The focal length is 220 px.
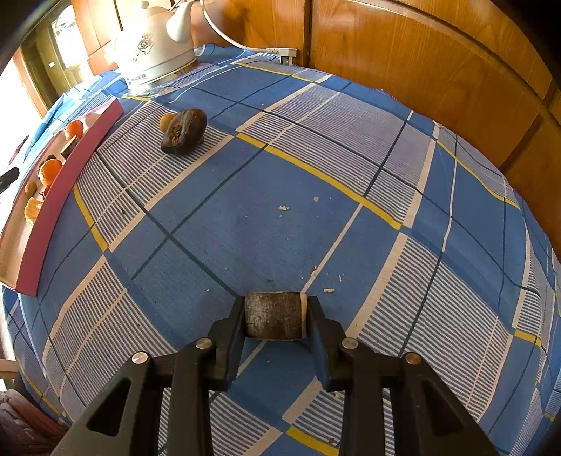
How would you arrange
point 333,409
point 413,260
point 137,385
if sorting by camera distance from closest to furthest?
point 137,385 → point 333,409 → point 413,260

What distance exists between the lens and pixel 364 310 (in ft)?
0.389

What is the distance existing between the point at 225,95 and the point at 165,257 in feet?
0.685

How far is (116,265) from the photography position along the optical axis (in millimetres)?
128

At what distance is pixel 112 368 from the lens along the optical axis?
0.316 ft

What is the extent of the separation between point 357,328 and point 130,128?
1.025 ft

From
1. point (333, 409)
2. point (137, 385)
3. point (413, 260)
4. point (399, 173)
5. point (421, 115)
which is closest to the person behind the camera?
point (137, 385)

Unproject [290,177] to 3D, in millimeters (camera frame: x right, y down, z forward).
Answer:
(11, -52, 159)

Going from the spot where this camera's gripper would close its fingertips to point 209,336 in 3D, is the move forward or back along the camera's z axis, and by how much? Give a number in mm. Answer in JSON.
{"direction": "back", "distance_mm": 48}

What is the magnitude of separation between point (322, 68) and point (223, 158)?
0.916 ft

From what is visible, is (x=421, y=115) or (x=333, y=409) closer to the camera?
(x=333, y=409)

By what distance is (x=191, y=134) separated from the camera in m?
0.151

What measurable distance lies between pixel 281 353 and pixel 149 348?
3.24 inches

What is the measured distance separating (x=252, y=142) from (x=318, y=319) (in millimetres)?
156

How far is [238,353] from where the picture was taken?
8.6 centimetres

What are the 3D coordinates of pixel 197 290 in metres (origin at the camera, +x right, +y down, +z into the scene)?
(-0.048, 0.028, 0.124)

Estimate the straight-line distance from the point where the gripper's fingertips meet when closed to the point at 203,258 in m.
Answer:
0.055

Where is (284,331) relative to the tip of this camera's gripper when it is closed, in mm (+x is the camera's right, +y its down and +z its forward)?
(3, 5, -31)

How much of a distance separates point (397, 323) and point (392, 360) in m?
0.056

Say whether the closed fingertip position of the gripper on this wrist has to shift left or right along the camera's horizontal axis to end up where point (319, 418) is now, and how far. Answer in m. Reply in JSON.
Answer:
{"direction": "right", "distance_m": 0.023}

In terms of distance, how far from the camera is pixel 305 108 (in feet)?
0.657

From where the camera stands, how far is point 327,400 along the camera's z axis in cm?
9.6

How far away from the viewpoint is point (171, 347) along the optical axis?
10.8 centimetres

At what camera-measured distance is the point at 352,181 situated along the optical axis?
15.7cm

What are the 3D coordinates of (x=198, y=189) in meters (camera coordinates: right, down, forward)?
(-0.060, -0.043, 0.156)

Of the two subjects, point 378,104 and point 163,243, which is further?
point 378,104

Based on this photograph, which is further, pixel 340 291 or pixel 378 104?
pixel 378 104
